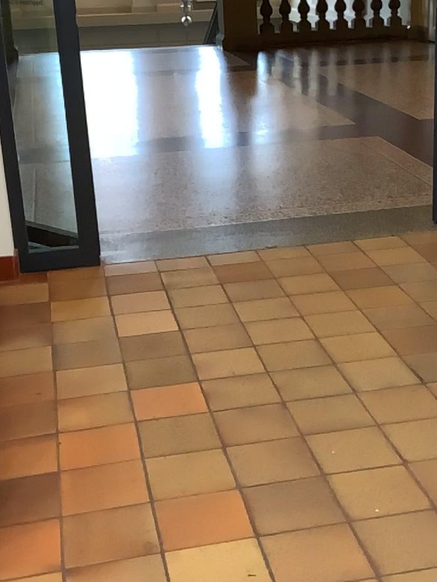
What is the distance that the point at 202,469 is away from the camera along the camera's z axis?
9.91 ft

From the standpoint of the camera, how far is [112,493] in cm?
292

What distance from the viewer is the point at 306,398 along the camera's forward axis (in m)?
3.44

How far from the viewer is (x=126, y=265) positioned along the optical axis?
187 inches

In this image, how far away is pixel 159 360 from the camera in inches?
149

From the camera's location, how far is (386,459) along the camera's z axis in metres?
3.02

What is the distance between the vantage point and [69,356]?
12.7 feet

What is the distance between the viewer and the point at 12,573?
2604 millimetres
